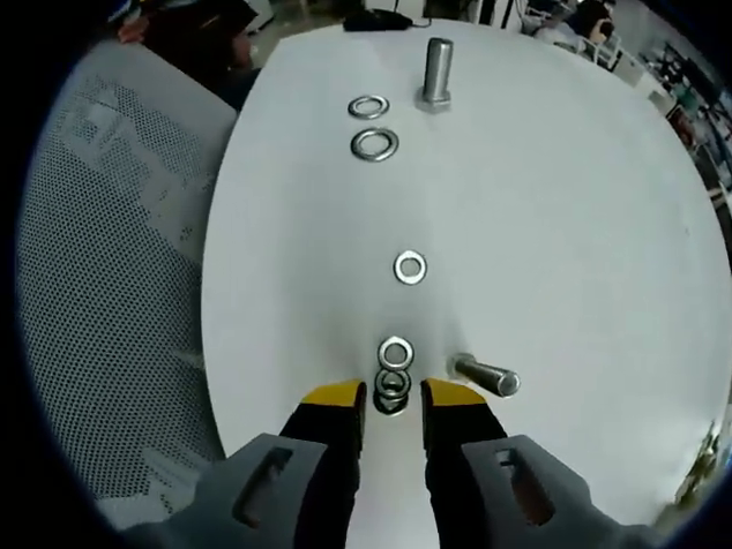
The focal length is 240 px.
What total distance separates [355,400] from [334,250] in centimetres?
8.7

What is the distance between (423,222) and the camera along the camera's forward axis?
14.3cm

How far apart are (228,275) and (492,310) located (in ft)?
0.562

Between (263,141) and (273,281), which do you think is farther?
(263,141)

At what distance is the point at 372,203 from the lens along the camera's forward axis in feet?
0.493

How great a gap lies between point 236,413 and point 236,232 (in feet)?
0.415

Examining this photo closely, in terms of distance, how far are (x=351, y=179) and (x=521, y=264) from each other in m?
0.125

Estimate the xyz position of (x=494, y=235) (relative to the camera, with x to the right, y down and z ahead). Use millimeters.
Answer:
(80, -24, 136)

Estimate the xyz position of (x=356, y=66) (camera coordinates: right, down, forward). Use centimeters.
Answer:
(-1.7, -23.8, 20.4)

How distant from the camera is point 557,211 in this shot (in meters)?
0.135

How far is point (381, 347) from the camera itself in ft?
0.417

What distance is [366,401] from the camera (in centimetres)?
12.1

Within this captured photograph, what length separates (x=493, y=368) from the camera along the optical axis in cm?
7.8

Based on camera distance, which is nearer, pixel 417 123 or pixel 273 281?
pixel 273 281

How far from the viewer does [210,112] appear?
0.178 metres

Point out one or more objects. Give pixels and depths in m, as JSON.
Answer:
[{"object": "single washer", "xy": [410, 268], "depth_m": 0.137}]

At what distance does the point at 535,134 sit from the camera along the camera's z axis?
0.155 m
